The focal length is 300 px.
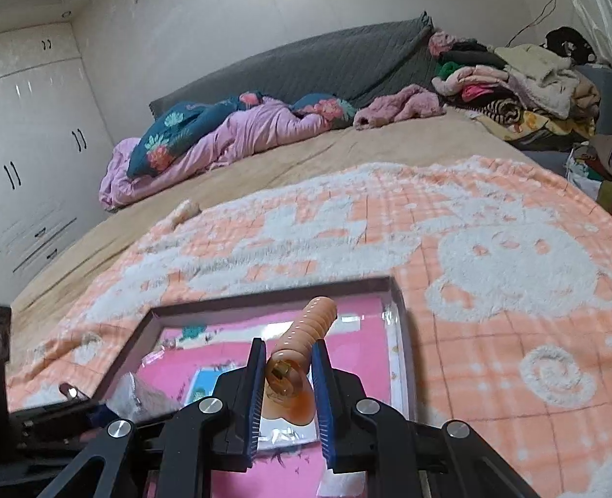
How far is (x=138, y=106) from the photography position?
2163 mm

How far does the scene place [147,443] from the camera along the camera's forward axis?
57mm

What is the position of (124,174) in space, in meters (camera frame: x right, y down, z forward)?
(-0.996, -0.439, 1.413)

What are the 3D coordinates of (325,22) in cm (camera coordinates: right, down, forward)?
(16.0, -158.6, 164.1)

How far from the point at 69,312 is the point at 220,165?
1082 mm

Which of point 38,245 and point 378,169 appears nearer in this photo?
point 378,169

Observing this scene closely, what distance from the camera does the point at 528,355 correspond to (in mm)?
185

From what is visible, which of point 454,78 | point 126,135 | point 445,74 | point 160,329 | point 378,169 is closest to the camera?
point 160,329

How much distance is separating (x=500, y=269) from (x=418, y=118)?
1111mm

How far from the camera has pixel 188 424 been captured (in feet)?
0.202

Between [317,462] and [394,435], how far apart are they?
15.2cm

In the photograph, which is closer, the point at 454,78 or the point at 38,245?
the point at 454,78

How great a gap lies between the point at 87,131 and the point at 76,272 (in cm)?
221.0

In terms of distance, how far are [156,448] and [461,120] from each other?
4.211 feet

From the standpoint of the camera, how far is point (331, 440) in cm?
6.3

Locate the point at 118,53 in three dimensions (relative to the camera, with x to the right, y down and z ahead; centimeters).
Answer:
(-164.2, -183.9, 188.2)

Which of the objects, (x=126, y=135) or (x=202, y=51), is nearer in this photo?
(x=202, y=51)

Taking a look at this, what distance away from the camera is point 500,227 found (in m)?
0.355

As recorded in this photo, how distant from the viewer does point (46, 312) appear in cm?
57.4

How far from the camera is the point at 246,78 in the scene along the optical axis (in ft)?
5.953

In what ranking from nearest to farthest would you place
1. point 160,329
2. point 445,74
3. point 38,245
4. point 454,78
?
point 160,329 < point 454,78 < point 445,74 < point 38,245

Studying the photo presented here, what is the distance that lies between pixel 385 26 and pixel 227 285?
2.000 metres

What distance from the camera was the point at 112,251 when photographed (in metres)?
0.772
